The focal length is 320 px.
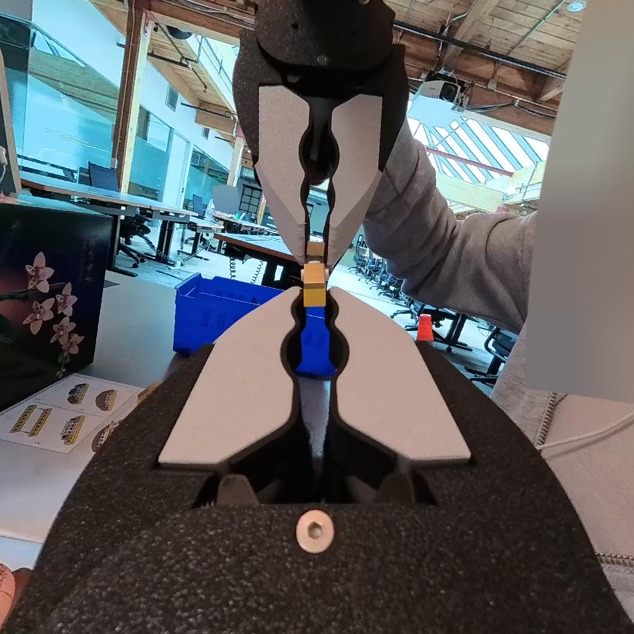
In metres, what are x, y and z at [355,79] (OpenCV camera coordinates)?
(0.020, -0.126, 0.165)

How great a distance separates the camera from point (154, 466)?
6.4 cm

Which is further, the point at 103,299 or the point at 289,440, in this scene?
the point at 103,299

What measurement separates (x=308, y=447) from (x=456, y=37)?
4470 millimetres

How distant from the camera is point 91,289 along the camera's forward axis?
0.364 metres

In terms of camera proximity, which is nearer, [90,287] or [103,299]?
[90,287]

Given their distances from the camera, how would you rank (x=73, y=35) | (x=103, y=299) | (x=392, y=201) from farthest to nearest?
(x=73, y=35) → (x=103, y=299) → (x=392, y=201)

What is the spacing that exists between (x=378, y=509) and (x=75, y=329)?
0.417 metres

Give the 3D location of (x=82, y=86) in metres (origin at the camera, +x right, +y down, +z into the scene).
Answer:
(-3.467, -3.403, 4.589)

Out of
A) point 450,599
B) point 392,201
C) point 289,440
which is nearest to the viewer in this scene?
point 450,599

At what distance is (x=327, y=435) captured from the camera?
84 millimetres

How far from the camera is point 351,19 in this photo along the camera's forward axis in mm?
162

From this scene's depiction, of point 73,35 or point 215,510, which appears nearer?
point 215,510

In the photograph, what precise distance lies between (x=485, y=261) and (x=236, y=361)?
34.6 centimetres

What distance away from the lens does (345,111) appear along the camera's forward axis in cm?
16.3

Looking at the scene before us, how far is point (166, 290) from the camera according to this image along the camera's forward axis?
32.66 inches

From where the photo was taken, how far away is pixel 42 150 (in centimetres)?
442.0

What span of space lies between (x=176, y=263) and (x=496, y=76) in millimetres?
4555

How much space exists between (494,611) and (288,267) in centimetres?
199.5

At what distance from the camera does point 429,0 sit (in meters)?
3.142

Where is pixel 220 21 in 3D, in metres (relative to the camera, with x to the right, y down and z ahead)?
(-1.162, -3.561, 3.740)

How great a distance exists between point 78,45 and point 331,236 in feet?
21.359

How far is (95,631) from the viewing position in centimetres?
4.1
